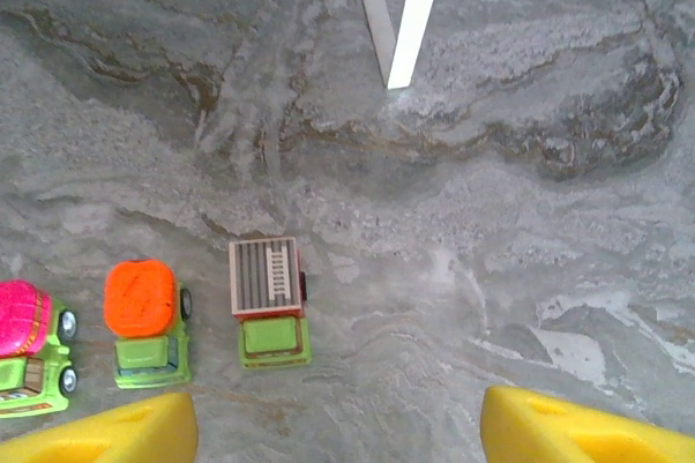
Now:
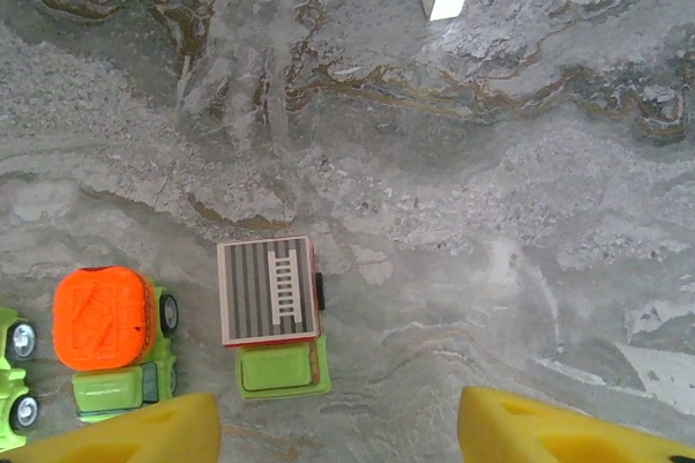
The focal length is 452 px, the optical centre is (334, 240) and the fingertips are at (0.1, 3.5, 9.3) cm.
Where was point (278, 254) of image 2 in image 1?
[274, 250]
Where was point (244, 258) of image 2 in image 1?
[248, 252]
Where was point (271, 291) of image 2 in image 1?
[268, 276]
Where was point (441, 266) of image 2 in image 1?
[396, 269]
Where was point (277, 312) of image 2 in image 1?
[272, 291]
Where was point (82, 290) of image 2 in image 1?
[128, 274]
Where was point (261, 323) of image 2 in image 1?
[260, 299]
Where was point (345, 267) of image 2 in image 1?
[323, 269]
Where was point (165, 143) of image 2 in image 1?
[185, 175]
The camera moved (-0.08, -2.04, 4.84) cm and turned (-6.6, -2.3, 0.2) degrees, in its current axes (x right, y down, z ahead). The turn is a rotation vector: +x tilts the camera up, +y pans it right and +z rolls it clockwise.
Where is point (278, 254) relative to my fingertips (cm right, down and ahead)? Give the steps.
Same point in image 1: (274, 250)
Lens distortion: small
With the camera's turn undone = (274, 250) rotated by (6.6, 2.3, -0.2) degrees = (292, 198)
Disparity in y = 198 - 254 = -56 px
Pixels from centre = 198 - 240 = -42 px
Depth = (focal length * move down - pixels from centre * move ahead) / disparity = (452 * (-2.04) - (-42) * 4.84) / (-56) = (-922.08 - (-203.28)) / (-56) = -718.8 / (-56) = 12.8 cm
Right of the camera = (x - centre x) * depth / focal length = (278 - 334) * 12.8 / 452 = -1.6 cm
Down from the camera = (y - centre y) * depth / focal length = (254 - 240) * 12.8 / 452 = 0.4 cm
From the fingertips = (right, down, depth) - fingertips = (-1.6, 0.4, 12.8) - (0.1, 3.5, 9.3) = (-1.7, -3.1, 3.5) cm
If I closed now, would that point be between the fingertips? no
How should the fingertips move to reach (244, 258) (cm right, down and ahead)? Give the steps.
Same point in image 1: (248, 252)
Lens distortion: small
With the camera's turn undone = (248, 252) rotated by (6.6, 2.3, -0.2) degrees = (266, 200)
Disparity in y = 200 - 258 = -58 px
Pixels from centre = 200 - 240 = -40 px
Depth = (focal length * move down - pixels from centre * move ahead) / disparity = (452 * (-2.04) - (-40) * 4.84) / (-58) = (-922.08 - (-193.6)) / (-58) = -728.48 / (-58) = 12.6 cm
Right of the camera = (x - centre x) * depth / focal length = (244 - 334) * 12.6 / 452 = -2.5 cm
Down from the camera = (y - centre y) * depth / focal length = (258 - 240) * 12.6 / 452 = 0.5 cm
From the fingertips = (right, down, depth) - fingertips = (-2.5, 0.5, 12.6) - (0.1, 3.5, 9.3) = (-2.6, -3.0, 3.3) cm
If I closed now, would that point be between the fingertips? no
